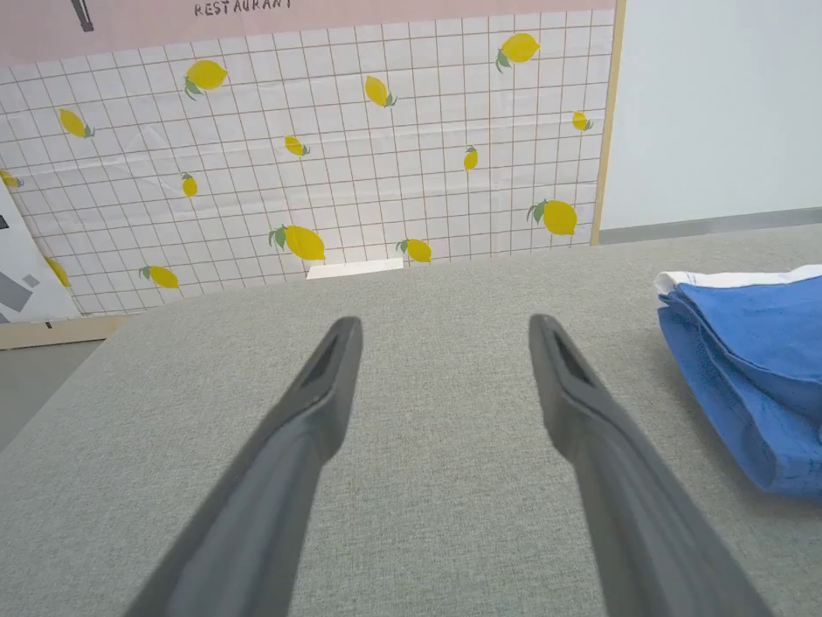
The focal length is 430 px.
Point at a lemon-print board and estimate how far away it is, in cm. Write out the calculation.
Location: (326, 132)
Opposite edges: (7, 172), (607, 85)
Apparent size = √((607 - 7)² + (172 - 85)²) = 606 px
Physical size ≈ 122.9 cm
Distance from the camera = focal length × physical size / apparent size = 430 × 122.9 / 606 = 87.2 cm
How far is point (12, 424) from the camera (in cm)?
82.6
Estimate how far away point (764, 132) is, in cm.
111.4
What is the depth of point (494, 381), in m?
0.298
